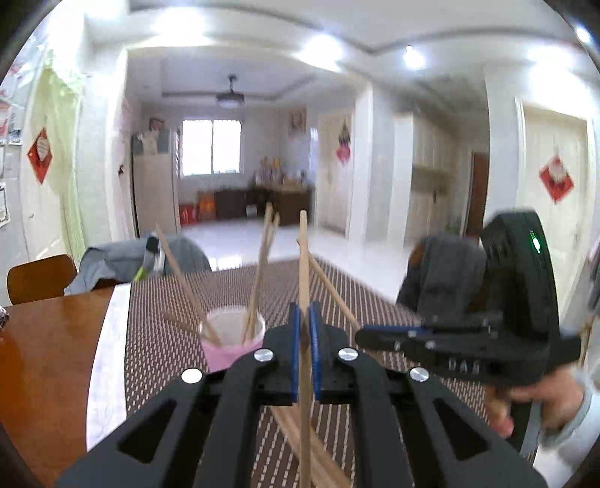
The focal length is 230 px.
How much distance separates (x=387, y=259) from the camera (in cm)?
260.4

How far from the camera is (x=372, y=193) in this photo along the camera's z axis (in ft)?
9.681

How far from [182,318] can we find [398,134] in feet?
11.164

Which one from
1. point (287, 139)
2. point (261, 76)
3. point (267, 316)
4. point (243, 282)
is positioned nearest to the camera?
point (267, 316)

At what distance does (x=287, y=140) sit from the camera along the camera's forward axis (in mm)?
4355

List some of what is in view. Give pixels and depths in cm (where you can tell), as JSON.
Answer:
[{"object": "wooden table", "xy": [45, 357]}, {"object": "single wooden chopstick", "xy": [304, 263], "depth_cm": 14.6}]

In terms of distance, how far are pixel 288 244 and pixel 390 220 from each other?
1.537 meters

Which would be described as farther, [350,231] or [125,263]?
[350,231]

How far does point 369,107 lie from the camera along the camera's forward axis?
2.513m

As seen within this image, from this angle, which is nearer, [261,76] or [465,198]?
[261,76]

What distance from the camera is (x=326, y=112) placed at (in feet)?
10.859

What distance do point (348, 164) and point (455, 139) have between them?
94.25 inches

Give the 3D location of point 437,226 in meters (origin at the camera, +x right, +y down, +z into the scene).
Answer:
(2.426, -0.426, 3.602)

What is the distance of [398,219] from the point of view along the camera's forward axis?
122.84 inches

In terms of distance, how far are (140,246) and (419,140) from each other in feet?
11.263

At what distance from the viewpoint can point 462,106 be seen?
8.617 feet

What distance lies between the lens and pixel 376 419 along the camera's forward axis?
0.046 meters

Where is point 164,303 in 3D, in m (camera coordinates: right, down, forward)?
(-0.308, 0.118, 0.442)
